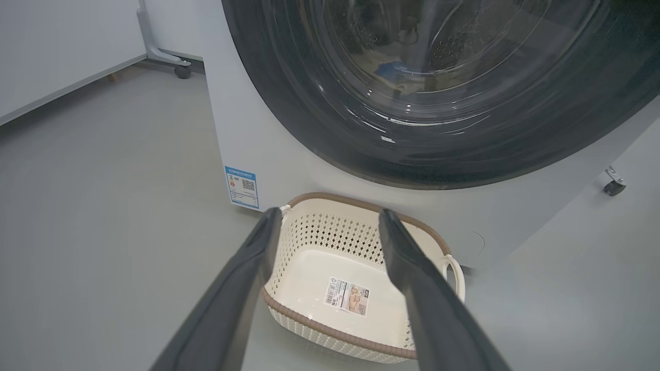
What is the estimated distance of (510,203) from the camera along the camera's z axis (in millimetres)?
395

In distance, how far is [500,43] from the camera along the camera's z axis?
28.5 cm

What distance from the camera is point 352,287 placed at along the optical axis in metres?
0.495

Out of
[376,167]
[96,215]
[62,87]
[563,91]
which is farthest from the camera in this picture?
[62,87]

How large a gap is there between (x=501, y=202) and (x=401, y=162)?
18.8cm

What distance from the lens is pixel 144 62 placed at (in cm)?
107.1

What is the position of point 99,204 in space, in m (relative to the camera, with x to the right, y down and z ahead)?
(-0.533, 0.059, 0.570)

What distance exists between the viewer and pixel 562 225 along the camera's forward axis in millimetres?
699

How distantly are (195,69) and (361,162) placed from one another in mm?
1019

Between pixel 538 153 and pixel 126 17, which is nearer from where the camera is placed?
pixel 538 153

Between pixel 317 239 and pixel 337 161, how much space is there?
225mm

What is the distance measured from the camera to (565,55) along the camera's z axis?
0.260 m

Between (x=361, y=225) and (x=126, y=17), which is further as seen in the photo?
(x=126, y=17)

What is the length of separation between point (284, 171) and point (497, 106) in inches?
13.44

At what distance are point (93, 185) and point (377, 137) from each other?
702 millimetres

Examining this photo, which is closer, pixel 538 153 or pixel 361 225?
pixel 538 153

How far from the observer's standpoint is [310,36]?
314mm

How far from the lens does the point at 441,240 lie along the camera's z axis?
423 millimetres

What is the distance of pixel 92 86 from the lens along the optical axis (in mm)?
935

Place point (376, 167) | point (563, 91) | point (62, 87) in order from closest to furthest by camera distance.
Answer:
point (563, 91) < point (376, 167) < point (62, 87)

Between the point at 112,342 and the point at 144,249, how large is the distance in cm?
17.3

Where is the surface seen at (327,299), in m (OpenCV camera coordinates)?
(-0.002, 0.226, 0.471)

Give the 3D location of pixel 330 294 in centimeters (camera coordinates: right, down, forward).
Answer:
(0.4, 22.0, 47.9)
